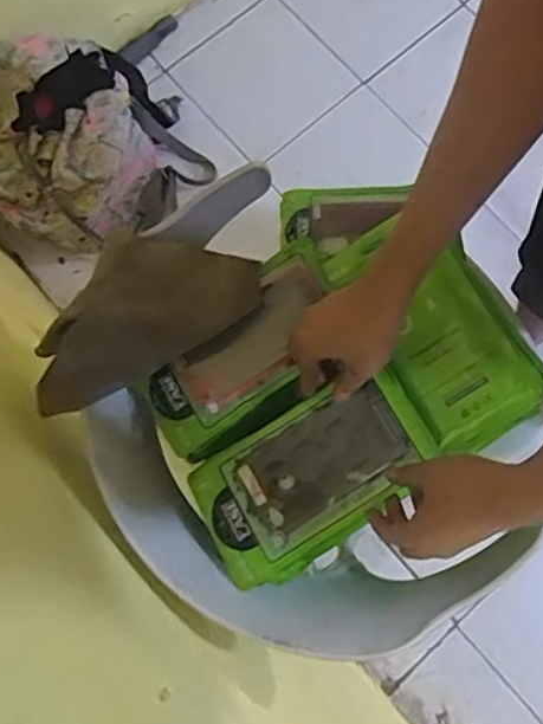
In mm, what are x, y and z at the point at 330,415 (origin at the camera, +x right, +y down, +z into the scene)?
(54, 47, 634)

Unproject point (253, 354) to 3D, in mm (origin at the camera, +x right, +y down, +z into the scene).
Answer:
(-15, -8, 672)

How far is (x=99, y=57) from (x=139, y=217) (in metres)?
0.289

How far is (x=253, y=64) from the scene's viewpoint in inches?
56.93

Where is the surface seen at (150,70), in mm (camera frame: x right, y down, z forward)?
(-242, -592, 1431)

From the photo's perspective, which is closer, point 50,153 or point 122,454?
point 122,454

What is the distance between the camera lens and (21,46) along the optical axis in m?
1.193

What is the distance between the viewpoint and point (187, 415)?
67.0 cm

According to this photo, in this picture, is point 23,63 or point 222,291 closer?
point 222,291

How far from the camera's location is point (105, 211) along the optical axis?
131.3 centimetres

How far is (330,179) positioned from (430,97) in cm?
27.0

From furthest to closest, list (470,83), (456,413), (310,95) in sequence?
(310,95) → (456,413) → (470,83)

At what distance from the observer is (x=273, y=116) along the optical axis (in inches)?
55.87

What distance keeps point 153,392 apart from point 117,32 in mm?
1006

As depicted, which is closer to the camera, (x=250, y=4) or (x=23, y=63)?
(x=23, y=63)

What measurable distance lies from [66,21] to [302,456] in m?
1.055

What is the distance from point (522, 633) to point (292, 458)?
2.744ft

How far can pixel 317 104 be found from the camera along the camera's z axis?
142.0cm

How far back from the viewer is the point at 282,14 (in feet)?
4.783

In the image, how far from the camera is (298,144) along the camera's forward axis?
1.416 meters

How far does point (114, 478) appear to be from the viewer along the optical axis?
2.197 ft

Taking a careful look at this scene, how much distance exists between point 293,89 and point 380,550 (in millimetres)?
1002

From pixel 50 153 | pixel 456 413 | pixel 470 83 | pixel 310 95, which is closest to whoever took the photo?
pixel 470 83
